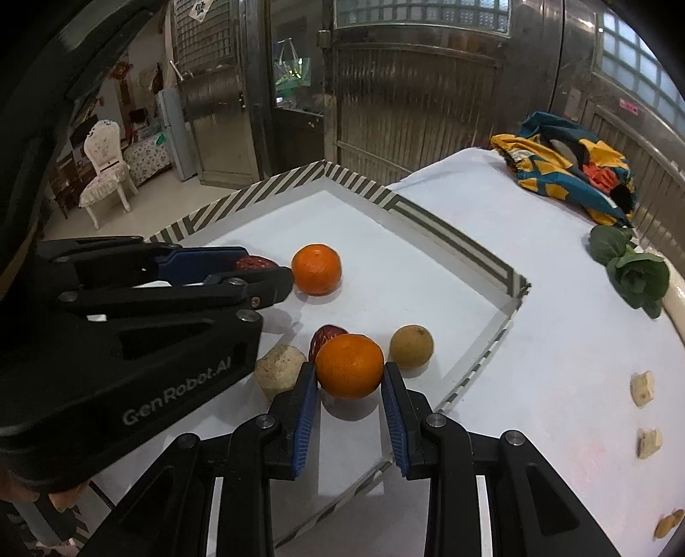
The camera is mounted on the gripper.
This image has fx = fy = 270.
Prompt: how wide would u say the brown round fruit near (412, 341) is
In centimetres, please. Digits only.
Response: 2.4

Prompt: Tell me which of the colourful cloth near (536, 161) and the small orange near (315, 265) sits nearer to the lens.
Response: small orange

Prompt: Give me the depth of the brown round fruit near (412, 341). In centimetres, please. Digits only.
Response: 13.5

